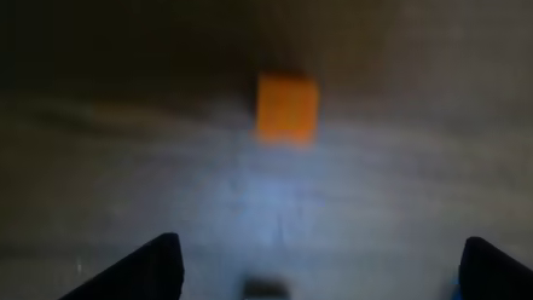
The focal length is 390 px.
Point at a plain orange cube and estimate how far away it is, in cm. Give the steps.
Position in the image: (289, 96)
Opposite edges: (284, 142), (289, 77)
Size in the image = √((289 − 284)² + (142 − 77)²) = 65 px
Physical size ≈ 2.9 cm
Distance = focal length × physical size / size in the image = 390 × 2.9 / 65 = 17.4 cm
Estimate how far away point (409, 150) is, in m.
0.213
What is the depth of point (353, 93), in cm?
20.4
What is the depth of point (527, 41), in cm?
21.4
